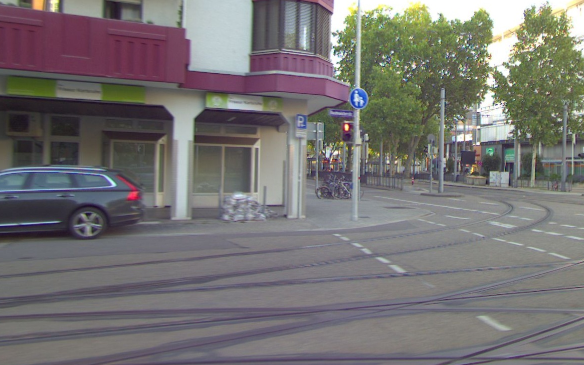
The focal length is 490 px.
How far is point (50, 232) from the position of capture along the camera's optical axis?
36.2 feet

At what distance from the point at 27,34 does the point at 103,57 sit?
1.51m

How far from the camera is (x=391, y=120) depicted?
40.1 metres

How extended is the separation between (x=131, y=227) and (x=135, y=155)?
5.84m

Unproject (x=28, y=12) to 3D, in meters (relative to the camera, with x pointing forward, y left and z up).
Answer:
(11.36, 5.67, 3.58)

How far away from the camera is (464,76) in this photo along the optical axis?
5619cm

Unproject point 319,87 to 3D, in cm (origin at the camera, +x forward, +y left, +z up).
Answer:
(1358, -77, 253)

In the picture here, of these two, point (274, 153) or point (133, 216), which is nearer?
point (133, 216)

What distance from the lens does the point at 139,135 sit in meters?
17.0

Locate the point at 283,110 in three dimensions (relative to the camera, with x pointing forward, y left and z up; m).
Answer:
(14.53, 0.21, 2.04)

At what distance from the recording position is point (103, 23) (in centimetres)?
1169

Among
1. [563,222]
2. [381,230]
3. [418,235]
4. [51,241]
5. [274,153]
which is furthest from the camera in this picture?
[274,153]

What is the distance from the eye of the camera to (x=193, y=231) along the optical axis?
11.2m

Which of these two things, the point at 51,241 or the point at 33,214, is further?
the point at 33,214

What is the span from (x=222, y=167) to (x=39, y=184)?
8.65m

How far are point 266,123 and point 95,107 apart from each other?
18.5ft

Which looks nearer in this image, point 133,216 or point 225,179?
point 133,216

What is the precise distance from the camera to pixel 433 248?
8.85 m

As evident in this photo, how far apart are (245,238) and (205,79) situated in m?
5.17

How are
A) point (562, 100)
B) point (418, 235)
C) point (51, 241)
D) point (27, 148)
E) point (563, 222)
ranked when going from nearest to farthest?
point (51, 241)
point (418, 235)
point (563, 222)
point (27, 148)
point (562, 100)

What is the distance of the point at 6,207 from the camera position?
1047 centimetres

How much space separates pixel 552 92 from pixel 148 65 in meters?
37.9

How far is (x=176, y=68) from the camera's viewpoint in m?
12.4
